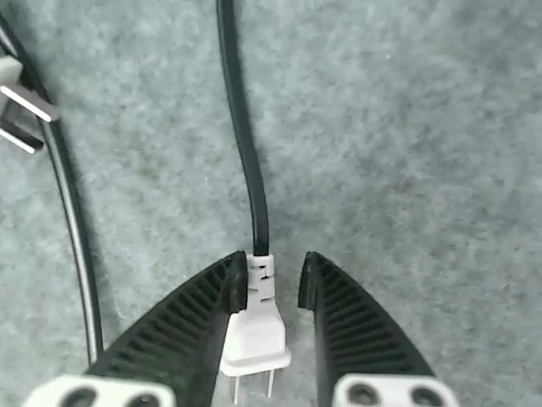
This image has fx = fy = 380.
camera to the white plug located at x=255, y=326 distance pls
The depth is 0.12 m.
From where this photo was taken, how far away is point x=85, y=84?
Depth: 0.12 m.
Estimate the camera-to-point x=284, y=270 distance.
Maybe 0.14 m.
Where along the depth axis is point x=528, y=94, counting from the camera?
Close to 0.13 m.
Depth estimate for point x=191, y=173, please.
Roughly 0.13 m.
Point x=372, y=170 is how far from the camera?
Its depth is about 0.14 m.
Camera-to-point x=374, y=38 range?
Point x=374, y=38 sits about 0.13 m away.
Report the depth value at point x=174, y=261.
The camera is 0.14 m from point x=174, y=261.
